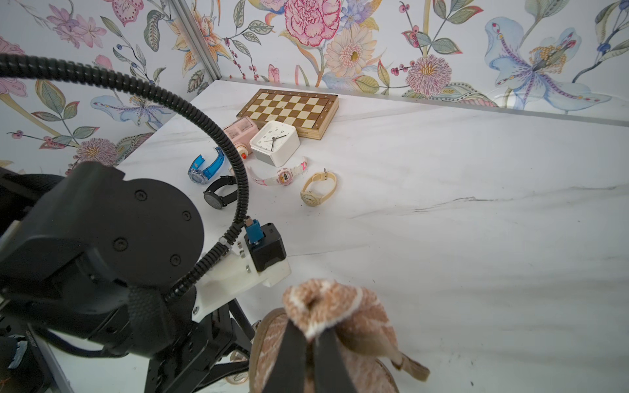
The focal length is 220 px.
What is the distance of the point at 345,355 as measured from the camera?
8.2cm

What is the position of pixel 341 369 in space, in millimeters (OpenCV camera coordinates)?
(10, 47, 61)

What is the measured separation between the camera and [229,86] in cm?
75.4

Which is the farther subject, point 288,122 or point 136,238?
point 288,122

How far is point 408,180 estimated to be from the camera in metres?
0.387

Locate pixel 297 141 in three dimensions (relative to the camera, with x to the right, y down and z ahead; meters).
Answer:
(-0.022, -0.099, 0.492)

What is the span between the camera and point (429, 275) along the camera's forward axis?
297 millimetres

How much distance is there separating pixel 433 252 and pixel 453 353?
0.365 feet

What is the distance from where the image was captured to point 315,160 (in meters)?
0.467

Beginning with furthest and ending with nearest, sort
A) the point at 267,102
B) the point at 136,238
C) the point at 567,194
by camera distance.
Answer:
the point at 267,102 → the point at 567,194 → the point at 136,238

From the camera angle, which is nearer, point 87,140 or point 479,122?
point 479,122

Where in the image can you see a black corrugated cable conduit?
[190, 109]

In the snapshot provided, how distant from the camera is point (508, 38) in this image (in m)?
0.396

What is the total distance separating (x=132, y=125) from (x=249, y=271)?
74.8cm

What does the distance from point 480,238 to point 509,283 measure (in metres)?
0.058

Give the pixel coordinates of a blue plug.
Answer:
[253,233]

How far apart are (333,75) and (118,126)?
0.650 metres

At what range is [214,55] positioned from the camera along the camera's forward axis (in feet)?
2.615

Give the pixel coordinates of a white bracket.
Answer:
(238, 275)

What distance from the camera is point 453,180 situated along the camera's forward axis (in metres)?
0.370
